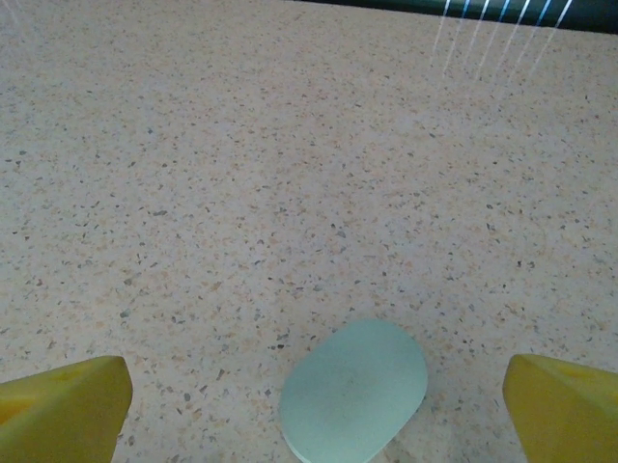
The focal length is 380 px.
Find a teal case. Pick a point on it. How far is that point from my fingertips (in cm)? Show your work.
Where the fingertips would meet: pixel (316, 375), depth ≈ 9.3 cm
Teal case: pixel (355, 391), depth ≈ 13.5 cm
Ahead = object depth - fingertip depth = 13.5 - 9.3 = 4.2 cm
Right of the fingertips ≈ 1.5 cm
Down from the fingertips ≈ 2.1 cm
Distance = √(ahead² + right² + down²) = √(4.2² + 1.5² + 2.1²) = 4.9 cm
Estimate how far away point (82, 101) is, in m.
0.268
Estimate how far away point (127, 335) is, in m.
0.169
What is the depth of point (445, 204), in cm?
21.9
